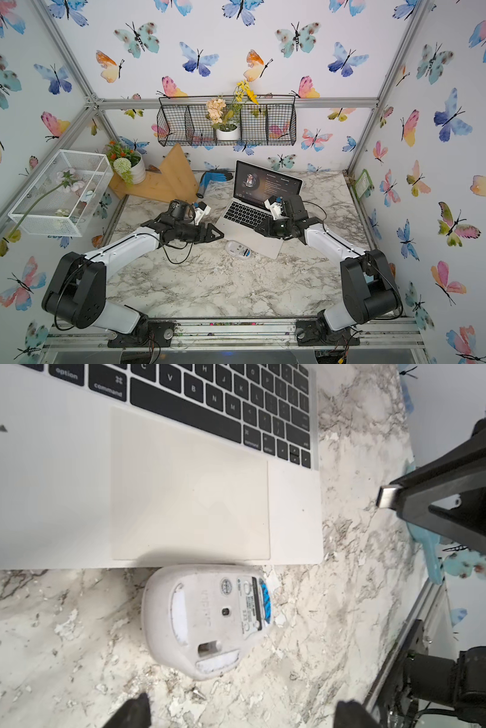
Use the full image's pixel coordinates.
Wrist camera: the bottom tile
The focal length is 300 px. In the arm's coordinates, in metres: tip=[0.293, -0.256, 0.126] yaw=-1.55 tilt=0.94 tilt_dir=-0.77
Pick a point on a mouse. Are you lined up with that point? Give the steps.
Mouse: at (202, 619)
Spot straight below the gripper: (106, 657)
Gap right in the picture ≈ 0.043 m
Gap up in the picture ≈ 0.019 m
Picture right, in the arm's axes = (cos(yaw), sin(yaw)) = (cos(-1.55), sin(-1.55)) = (0.021, -1.000)
Picture up, in the arm's axes = (-sin(yaw), cos(yaw)) = (1.000, 0.021)
Move = gap right × picture right + gap up × picture up = 0.043 × (0.021, -1.000) + 0.019 × (1.000, 0.021) = (0.020, -0.043) m
Goal = tip + move = (0.293, -0.256) + (0.020, -0.043) = (0.313, -0.299) m
Length of the move = √(0.020² + (-0.043)²) = 0.047 m
Lined up (within 0.02 m)? 0.047 ≥ 0.02, so no
